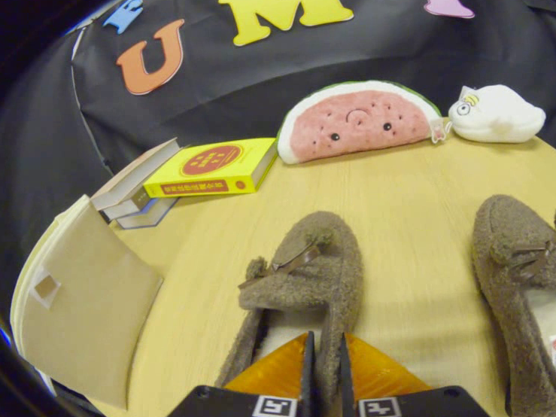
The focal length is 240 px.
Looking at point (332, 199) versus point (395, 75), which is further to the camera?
point (395, 75)

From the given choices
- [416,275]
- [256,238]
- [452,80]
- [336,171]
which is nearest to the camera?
[416,275]

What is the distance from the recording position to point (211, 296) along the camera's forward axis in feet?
0.843

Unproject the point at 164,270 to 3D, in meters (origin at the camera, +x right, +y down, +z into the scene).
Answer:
(-0.182, 0.102, 0.334)

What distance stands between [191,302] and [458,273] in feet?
0.958

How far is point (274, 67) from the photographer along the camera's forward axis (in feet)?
1.978

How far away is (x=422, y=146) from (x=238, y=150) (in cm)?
38.7

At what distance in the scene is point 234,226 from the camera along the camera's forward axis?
364 mm

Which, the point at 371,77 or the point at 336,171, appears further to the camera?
the point at 371,77

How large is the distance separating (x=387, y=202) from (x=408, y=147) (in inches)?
8.31

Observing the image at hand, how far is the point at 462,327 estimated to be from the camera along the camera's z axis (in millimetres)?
123

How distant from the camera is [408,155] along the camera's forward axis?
15.21 inches

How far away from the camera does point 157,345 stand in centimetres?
21.8

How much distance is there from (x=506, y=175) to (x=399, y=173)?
188 mm

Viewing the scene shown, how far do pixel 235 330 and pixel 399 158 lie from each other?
39.4 centimetres

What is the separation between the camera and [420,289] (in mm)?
171

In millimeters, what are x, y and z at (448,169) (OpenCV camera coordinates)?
(264, -78, 311)

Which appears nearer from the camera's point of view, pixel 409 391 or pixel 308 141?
pixel 409 391

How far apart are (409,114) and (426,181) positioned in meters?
0.152

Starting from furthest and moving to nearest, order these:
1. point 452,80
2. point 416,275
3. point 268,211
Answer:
point 452,80
point 268,211
point 416,275

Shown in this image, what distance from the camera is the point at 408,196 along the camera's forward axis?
0.285 m

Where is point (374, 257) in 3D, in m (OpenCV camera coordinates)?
(0.094, 0.056, 0.222)

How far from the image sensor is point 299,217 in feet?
1.064
